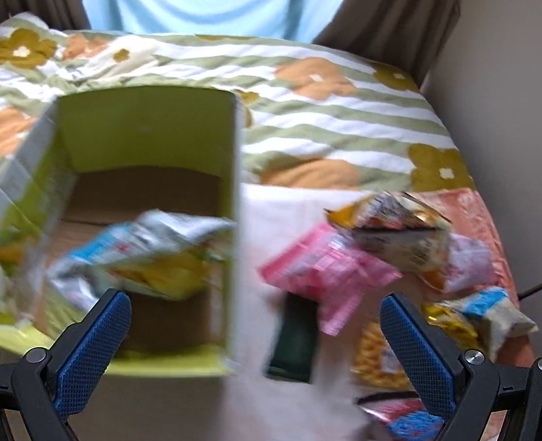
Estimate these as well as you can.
> Quick one: depth of the pink packet near 325,270?
a) 94 mm
b) 508 mm
c) 290 mm
d) 165 mm
c)
> For this image, determine the depth of the spot at 415,257.
a) 98 mm
b) 342 mm
c) 183 mm
b)
> What distance is the dark green box near 295,339 from the camera at?
a) 563 mm
b) 300 mm
b)
> The spot at 153,269 and the green cardboard box near 144,129: distance?
a) 213 mm
b) 123 mm
a)
> Tell me the distance from the viewpoint to the green cardboard box near 144,129.
a) 665 mm
b) 1253 mm
c) 353 mm
d) 188 mm
c)
